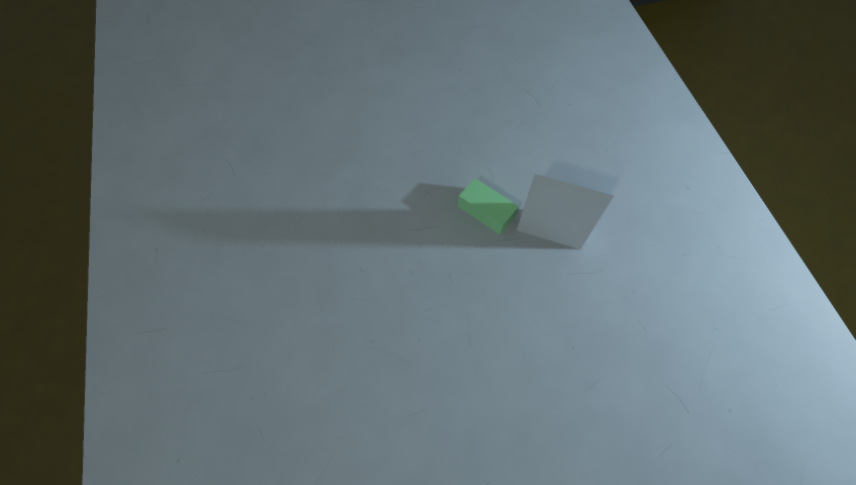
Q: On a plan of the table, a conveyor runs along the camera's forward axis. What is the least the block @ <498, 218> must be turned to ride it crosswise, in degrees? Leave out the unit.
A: 39
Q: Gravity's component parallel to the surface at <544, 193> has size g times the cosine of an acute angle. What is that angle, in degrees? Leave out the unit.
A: 0
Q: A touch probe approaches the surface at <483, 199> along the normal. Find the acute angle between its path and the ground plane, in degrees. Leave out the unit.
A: 90
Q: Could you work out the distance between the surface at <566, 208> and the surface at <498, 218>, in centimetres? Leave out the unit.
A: 7.9
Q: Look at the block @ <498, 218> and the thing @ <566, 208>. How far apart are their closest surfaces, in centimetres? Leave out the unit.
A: 0.5
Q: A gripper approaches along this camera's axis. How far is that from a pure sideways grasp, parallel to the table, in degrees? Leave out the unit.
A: 64
